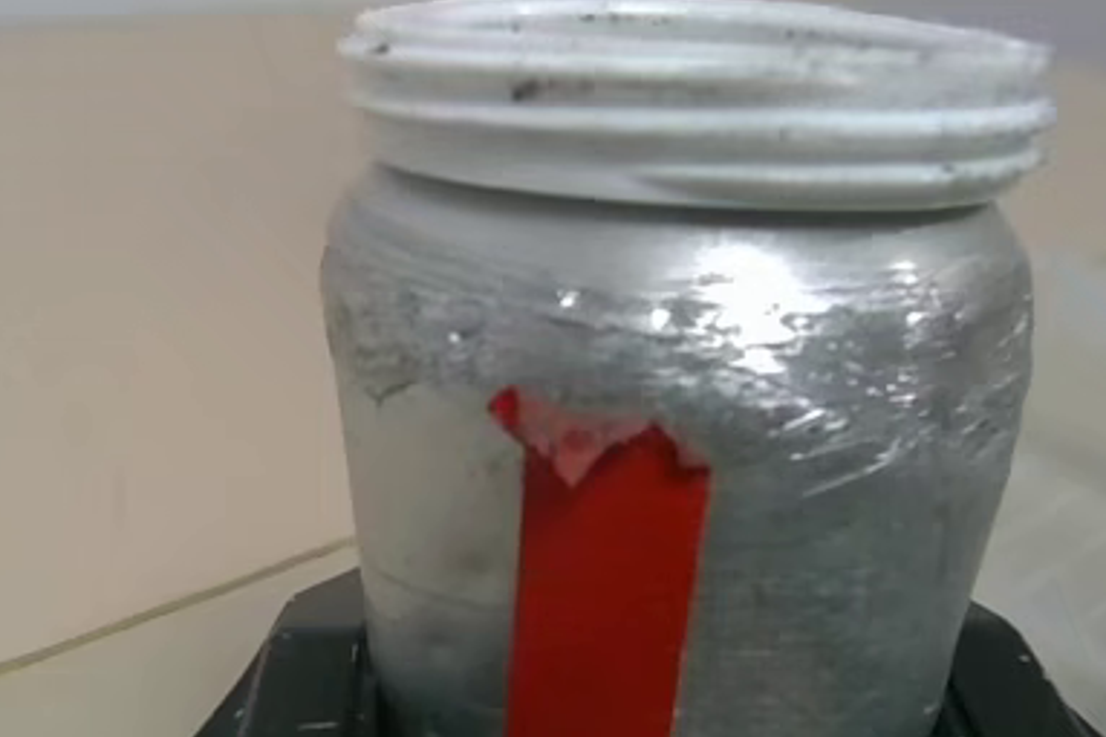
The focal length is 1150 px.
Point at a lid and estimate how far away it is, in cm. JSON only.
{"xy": [602, 96], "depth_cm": 5.8}
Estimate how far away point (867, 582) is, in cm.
6.2
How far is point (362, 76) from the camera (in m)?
0.06
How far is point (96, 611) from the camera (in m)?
0.21
